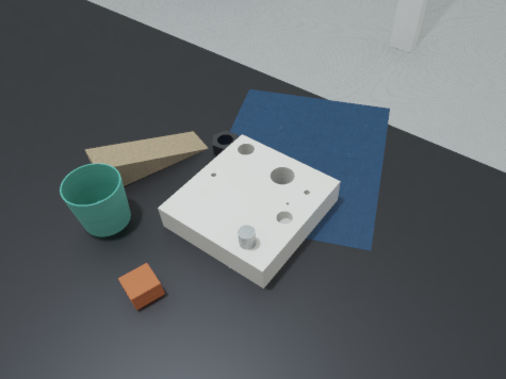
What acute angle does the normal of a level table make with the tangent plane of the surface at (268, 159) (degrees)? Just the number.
90
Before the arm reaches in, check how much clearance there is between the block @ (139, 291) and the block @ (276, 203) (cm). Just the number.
6.4
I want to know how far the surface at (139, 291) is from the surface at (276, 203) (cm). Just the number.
20.1
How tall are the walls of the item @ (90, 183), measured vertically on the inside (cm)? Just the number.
6.3
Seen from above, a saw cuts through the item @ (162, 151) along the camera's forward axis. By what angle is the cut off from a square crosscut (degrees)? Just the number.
33
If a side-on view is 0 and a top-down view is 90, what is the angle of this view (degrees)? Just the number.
47
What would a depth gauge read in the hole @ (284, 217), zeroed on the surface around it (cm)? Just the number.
1.4
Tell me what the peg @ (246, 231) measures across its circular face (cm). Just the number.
2.1
